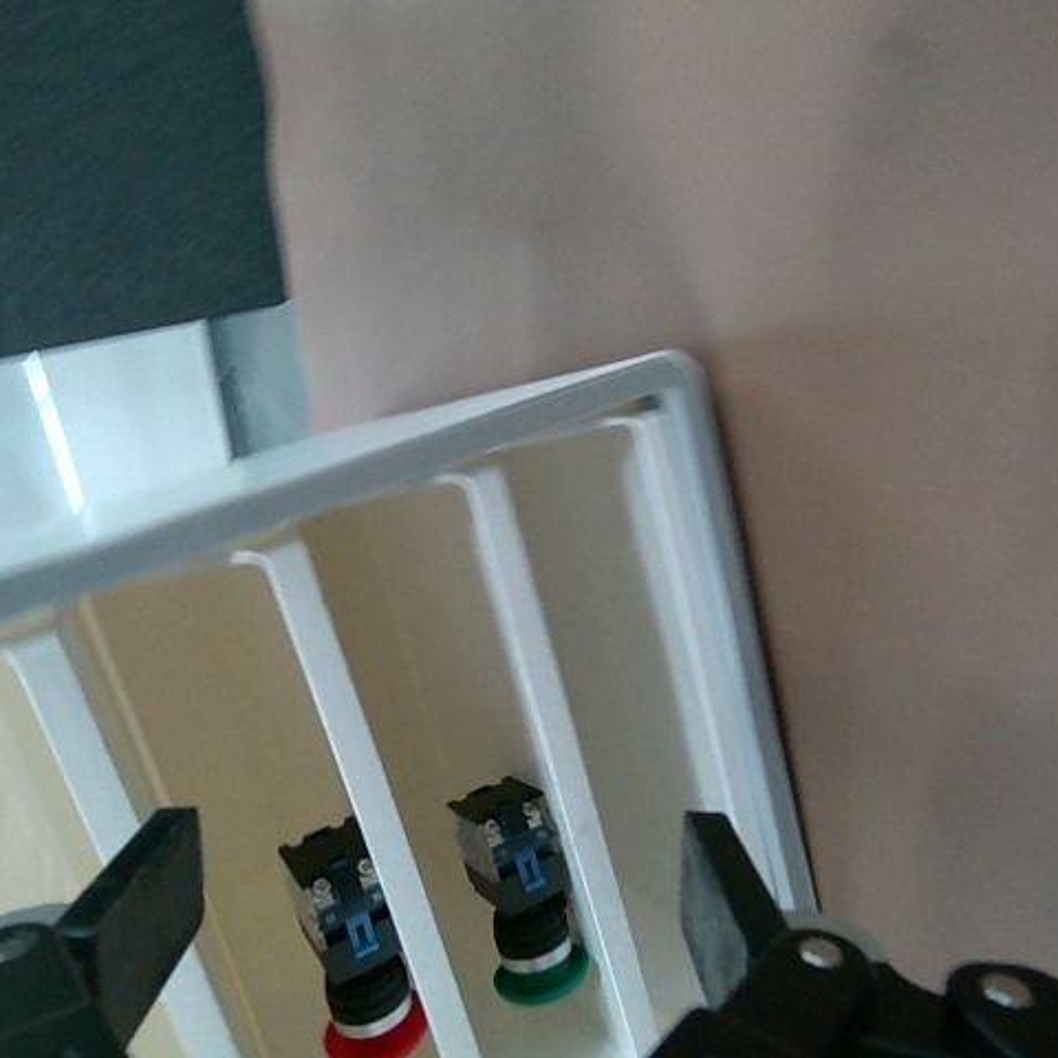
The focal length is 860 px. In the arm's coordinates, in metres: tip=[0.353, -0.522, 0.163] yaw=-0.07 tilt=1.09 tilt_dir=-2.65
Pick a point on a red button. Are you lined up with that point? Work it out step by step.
Red button: at (358, 948)
Going straight down, the gripper lands at: (968, 580)
Error right in the picture ≈ -0.073 m
Error up in the picture ≈ -0.133 m
Picture right, in the arm's axes = (cos(yaw), sin(yaw)) = (cos(-0.07), sin(-0.07)) = (0.998, -0.070)
Picture up, in the arm's axes = (-sin(yaw), cos(yaw)) = (0.070, 0.998)
Move = error right * picture right + error up * picture up = -0.073 * (0.998, -0.070) + (-0.133) * (0.070, 0.998) = (-0.082, -0.128) m
New position = tip + move = (0.353, -0.522) + (-0.082, -0.128) = (0.271, -0.650) m
Length of the move = sqrt((-0.082)^2 + (-0.128)^2) = 0.152 m
Lined up (within 0.02 m)? 0.152 >= 0.02, so no
